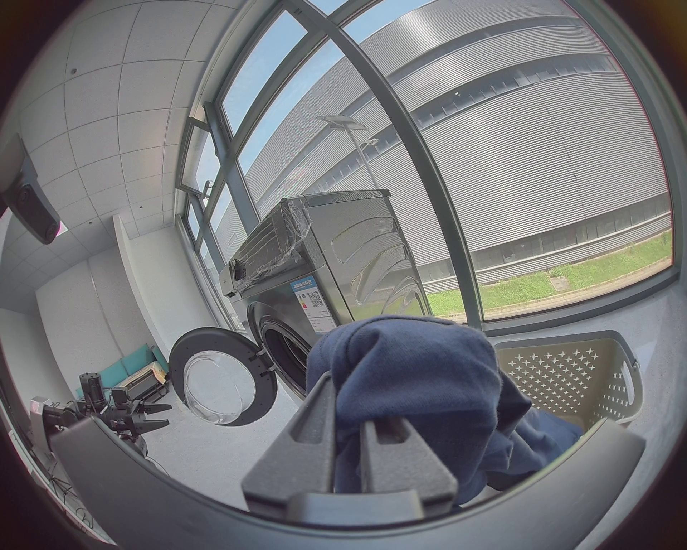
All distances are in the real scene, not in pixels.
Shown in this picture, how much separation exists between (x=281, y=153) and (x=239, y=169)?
69.4 centimetres

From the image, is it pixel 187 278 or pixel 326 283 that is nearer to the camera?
pixel 326 283

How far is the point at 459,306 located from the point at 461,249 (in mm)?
383

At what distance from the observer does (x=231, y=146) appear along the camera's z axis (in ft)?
4.768

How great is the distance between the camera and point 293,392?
653mm

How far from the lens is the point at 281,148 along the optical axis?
3.929 ft

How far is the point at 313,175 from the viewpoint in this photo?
3.711 ft

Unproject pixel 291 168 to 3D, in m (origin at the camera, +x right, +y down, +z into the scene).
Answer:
(-0.379, -0.770, 1.213)

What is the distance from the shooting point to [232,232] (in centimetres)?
211.4

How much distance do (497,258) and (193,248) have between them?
4766 millimetres

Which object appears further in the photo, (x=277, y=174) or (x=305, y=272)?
(x=277, y=174)

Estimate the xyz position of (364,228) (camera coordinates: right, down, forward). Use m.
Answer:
(0.044, -0.100, 0.395)

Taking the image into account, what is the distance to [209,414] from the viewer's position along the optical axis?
1.672ft

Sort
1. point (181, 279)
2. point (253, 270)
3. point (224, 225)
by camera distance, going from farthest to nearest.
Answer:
point (181, 279) > point (224, 225) > point (253, 270)

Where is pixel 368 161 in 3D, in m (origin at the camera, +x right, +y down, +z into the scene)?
(0.127, -0.599, 0.888)

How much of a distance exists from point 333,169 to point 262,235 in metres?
0.907

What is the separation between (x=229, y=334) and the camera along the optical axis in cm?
59.0

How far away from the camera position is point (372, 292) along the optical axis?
1.198 ft

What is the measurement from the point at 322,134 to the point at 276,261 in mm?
1069

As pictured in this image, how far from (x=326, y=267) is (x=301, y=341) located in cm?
22.5

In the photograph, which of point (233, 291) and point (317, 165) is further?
point (317, 165)

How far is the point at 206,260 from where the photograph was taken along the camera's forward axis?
3241 mm

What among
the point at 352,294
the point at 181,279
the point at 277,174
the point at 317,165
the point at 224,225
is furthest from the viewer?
the point at 181,279
